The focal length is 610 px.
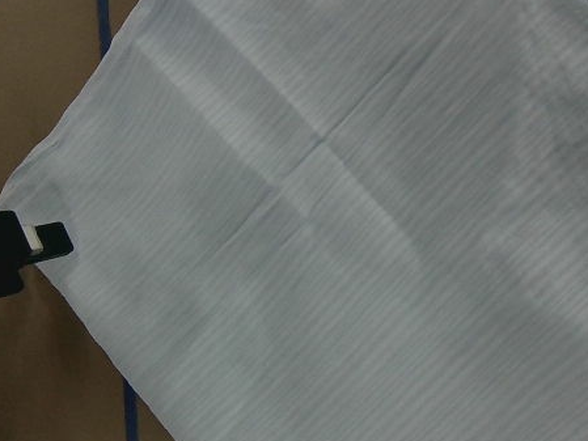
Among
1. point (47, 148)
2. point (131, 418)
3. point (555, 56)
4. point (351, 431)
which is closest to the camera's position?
point (555, 56)

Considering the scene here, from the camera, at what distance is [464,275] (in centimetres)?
32.4

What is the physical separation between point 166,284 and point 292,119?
13.3 cm

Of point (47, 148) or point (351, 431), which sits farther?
point (47, 148)

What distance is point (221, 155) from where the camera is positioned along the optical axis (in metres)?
0.378

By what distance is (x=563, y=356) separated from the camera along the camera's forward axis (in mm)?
305

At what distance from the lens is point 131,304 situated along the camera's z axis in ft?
1.309

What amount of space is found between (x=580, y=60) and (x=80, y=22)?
12.63 inches

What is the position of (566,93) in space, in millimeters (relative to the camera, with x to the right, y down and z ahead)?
(139, -65, 307)

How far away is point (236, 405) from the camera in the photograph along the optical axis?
0.365 metres

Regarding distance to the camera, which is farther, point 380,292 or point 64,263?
point 64,263

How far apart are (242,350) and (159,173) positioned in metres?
0.126

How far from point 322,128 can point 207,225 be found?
0.095 m

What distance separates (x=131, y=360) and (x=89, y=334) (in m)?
0.039

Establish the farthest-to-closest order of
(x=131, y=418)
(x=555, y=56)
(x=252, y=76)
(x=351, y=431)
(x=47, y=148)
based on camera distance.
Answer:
(x=47, y=148)
(x=131, y=418)
(x=252, y=76)
(x=351, y=431)
(x=555, y=56)

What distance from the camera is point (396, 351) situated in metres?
0.336

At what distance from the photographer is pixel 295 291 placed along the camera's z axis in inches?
14.06

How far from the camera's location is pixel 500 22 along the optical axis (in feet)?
1.045

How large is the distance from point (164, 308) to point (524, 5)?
27.5cm

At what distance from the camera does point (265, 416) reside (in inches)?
14.10

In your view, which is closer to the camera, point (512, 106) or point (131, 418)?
point (512, 106)

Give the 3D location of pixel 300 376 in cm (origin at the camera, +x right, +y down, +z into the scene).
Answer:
(0.4, 9.0, 35.3)

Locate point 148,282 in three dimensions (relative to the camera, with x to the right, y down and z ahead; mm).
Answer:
(-94, 40, 395)
